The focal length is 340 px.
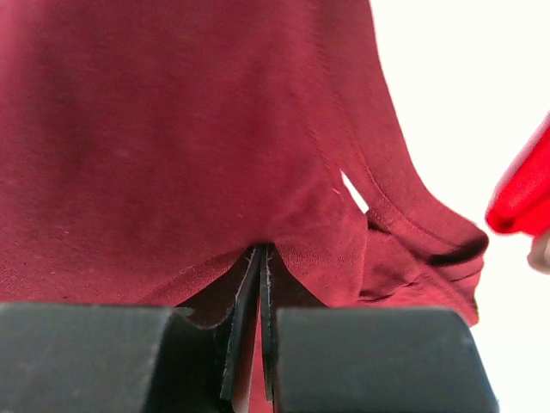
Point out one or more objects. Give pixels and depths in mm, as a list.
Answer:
- cloth (173, 138): 113 mm

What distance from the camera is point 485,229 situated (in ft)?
0.587

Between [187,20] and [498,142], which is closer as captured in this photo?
[187,20]

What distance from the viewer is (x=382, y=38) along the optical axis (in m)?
0.102

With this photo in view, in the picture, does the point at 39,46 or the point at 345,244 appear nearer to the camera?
the point at 39,46

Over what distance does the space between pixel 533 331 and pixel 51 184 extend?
380 mm

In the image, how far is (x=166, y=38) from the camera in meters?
0.093

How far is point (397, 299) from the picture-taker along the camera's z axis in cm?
19.6

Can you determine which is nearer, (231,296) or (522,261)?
(231,296)

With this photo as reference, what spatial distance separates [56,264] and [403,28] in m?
0.151

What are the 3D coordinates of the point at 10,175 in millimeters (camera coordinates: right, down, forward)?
(-86, -12, 108)

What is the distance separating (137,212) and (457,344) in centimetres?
12.0

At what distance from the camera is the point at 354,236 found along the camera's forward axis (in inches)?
5.94

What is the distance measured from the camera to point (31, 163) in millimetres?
108

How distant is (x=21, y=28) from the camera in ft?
0.279

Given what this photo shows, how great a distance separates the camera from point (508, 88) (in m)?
0.123

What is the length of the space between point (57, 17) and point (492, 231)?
0.658 feet

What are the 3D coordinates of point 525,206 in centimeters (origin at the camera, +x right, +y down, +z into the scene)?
(11.6, -0.2, 15.4)
